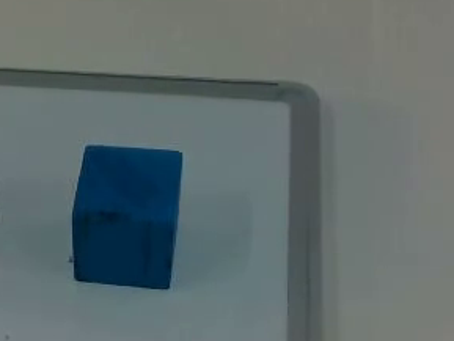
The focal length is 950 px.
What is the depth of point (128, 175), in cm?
45.7
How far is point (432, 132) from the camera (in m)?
0.55
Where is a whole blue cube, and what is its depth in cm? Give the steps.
Pixel: (124, 220)
Endpoints: (118, 283), (132, 149)
Span in pixels = √((132 - 118)² + (283 - 149)²) = 135 px
Actual span ≈ 6.7 cm
Depth = focal length · actual span / span in pixels = 950 · 6.7 / 135 = 47.1 cm
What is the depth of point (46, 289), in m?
0.48
